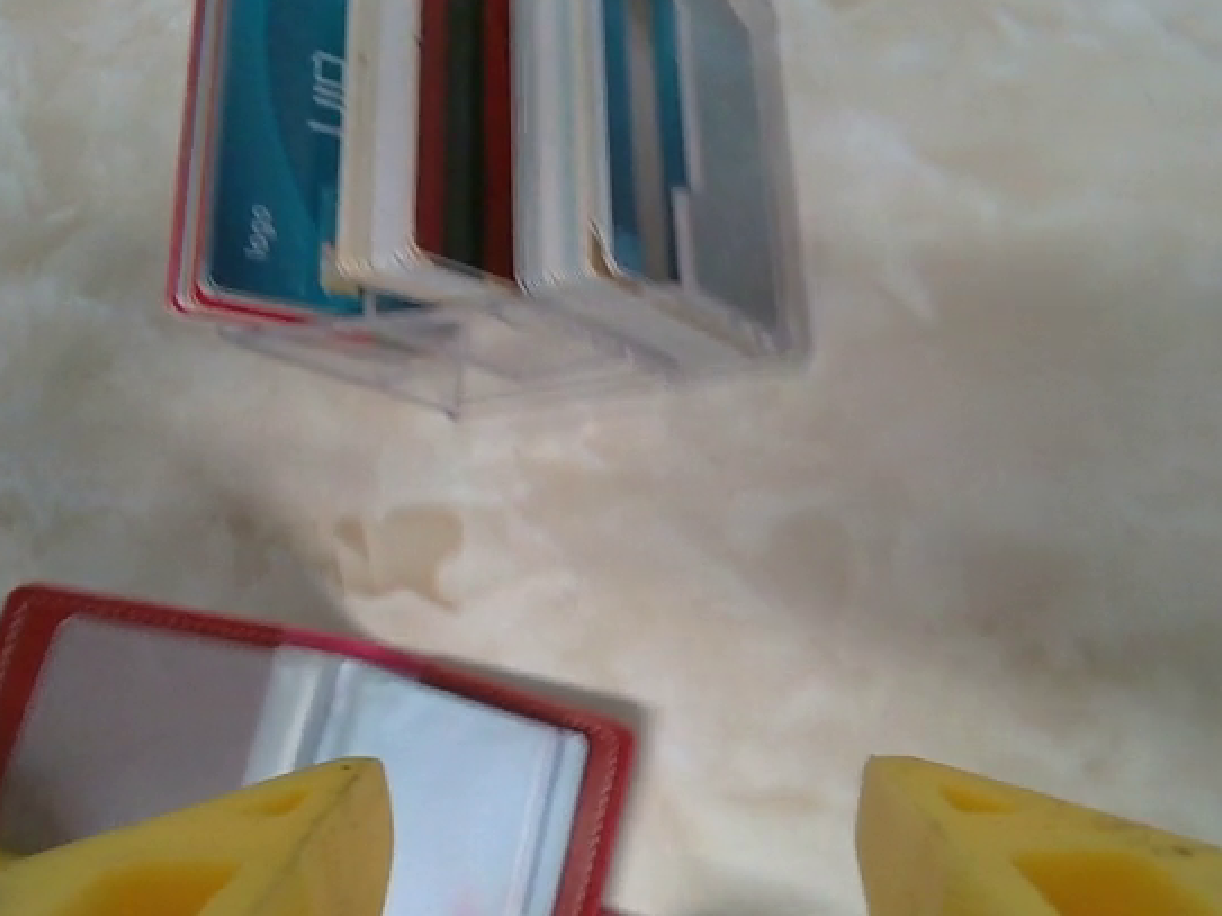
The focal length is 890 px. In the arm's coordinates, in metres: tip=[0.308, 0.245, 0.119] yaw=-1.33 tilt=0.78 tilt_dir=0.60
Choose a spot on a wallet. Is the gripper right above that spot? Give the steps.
Wallet: pixel (491, 896)
Where the gripper would land: (785, 754)
Gap right in the image ≈ -0.070 m
Gap up in the image ≈ -0.032 m
Image right, in the arm's axes = (cos(yaw), sin(yaw)) = (cos(-1.33), sin(-1.33)) = (0.238, -0.971)
Image up, in the arm's axes = (-sin(yaw), cos(yaw)) = (0.971, 0.238)
Move = gap right × image right + gap up × image up = -0.070 × (0.238, -0.971) + (-0.032) × (0.971, 0.238) = (-0.048, 0.060) m
Target = tip + move = (0.308, 0.245) + (-0.048, 0.060) = (0.260, 0.305) m
Distance to move = √((-0.048)² + 0.060²) = 0.077 m
Lined up (within 0.02 m)? 0.077 ≥ 0.02, so no
